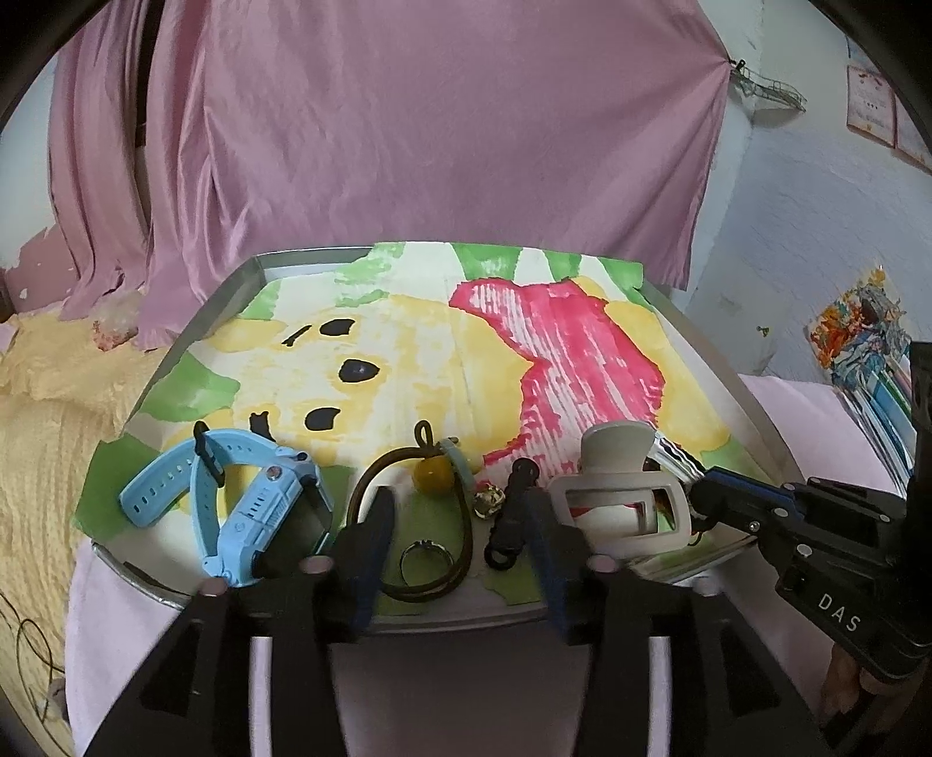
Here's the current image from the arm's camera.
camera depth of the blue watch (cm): 11.1
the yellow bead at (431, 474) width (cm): 1.7
